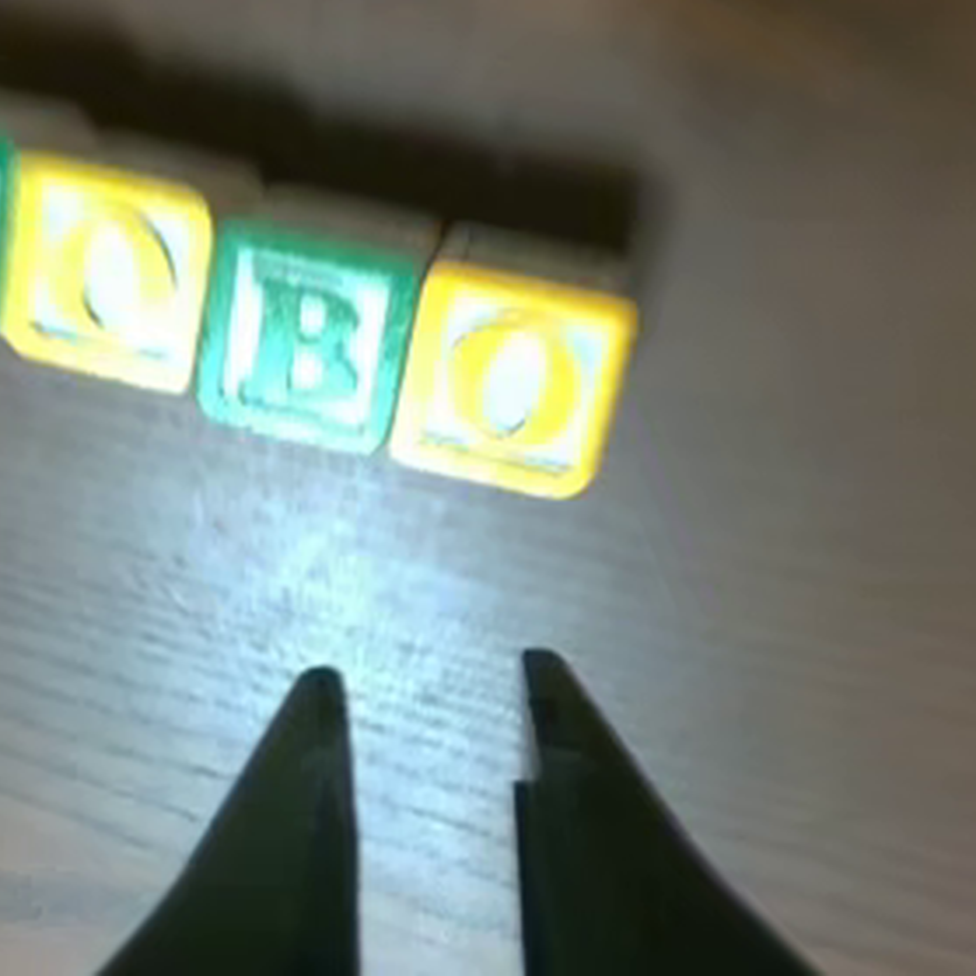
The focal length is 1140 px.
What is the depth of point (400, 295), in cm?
16.1
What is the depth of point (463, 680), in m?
0.211
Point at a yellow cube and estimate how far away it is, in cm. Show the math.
Location: (519, 334)
Endpoints: (411, 357), (612, 404)
Apparent size = sqrt((612 - 411)^2 + (404 - 357)^2) = 206 px
Actual size: about 2.9 cm
Depth = focal length * actual size / apparent size = 1140 * 2.9 / 206 = 16.0 cm
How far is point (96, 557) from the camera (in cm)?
21.5
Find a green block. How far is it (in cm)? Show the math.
Location: (309, 334)
Endpoints: (284, 438), (323, 239)
Apparent size = sqrt((323 - 284)^2 + (438 - 239)^2) = 203 px
Actual size: about 3.1 cm
Depth = focal length * actual size / apparent size = 1140 * 3.1 / 203 = 17.4 cm
